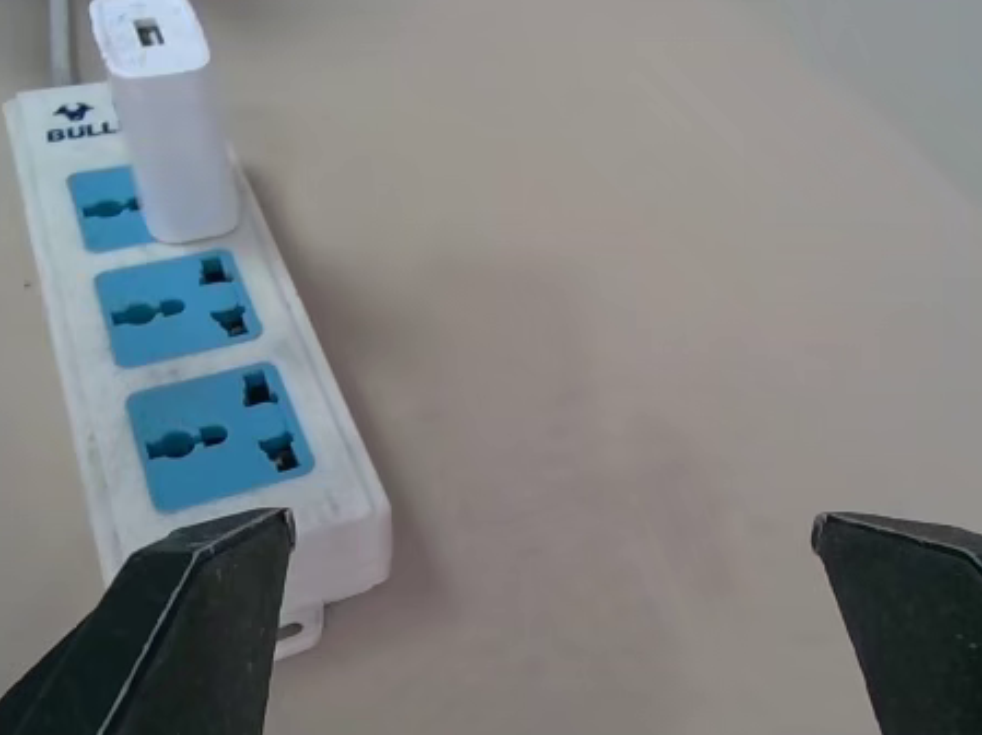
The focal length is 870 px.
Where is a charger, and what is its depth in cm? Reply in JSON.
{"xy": [165, 112], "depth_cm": 20.5}
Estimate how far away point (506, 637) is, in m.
0.202
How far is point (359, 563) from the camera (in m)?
0.196
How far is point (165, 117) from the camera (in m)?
0.205
